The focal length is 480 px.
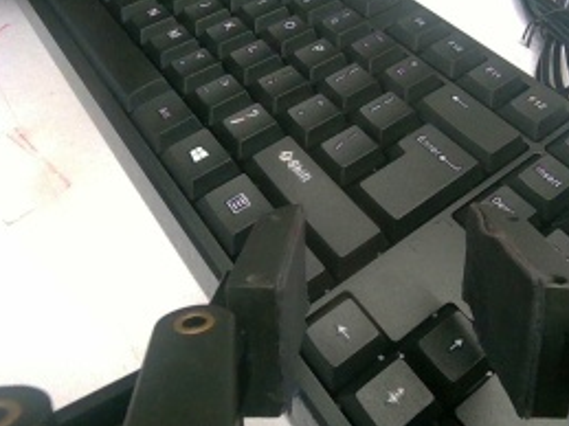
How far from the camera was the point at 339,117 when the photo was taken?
155mm

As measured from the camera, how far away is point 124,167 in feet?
0.579

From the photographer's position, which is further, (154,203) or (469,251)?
(154,203)

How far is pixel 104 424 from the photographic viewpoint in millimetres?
66

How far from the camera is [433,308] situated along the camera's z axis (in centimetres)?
11.7

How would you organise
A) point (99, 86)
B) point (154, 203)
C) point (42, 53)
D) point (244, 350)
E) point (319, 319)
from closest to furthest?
point (244, 350) < point (319, 319) < point (154, 203) < point (99, 86) < point (42, 53)

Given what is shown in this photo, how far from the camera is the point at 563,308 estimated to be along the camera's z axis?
0.213 ft

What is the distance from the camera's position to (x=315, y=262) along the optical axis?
0.126 meters

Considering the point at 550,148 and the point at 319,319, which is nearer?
the point at 319,319

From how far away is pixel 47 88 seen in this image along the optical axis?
20.8 centimetres

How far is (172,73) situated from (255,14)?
42 millimetres

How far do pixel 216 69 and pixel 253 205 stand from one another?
0.063 metres

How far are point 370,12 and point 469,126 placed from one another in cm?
7.3

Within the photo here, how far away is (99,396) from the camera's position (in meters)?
0.066

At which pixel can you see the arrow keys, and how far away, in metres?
(396, 376), 0.106 metres

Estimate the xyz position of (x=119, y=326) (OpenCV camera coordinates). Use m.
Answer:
(-0.046, 0.032, 0.142)

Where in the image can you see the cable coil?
[565,38]

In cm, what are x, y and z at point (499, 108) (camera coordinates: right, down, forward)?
(7.2, -3.5, 15.3)

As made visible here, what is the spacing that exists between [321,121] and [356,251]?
0.157 ft
